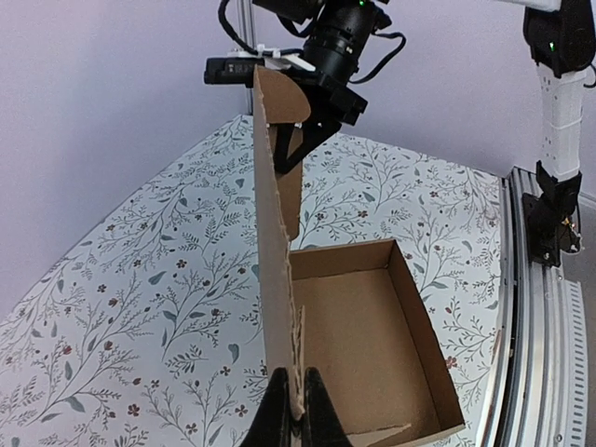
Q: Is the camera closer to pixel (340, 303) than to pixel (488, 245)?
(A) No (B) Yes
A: (B) Yes
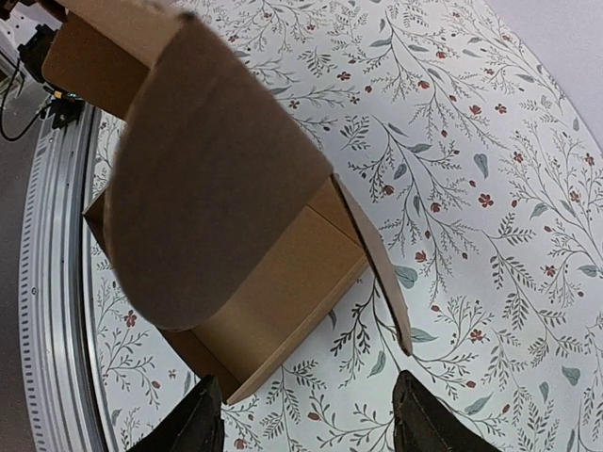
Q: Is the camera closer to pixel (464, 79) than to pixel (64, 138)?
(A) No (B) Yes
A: (B) Yes
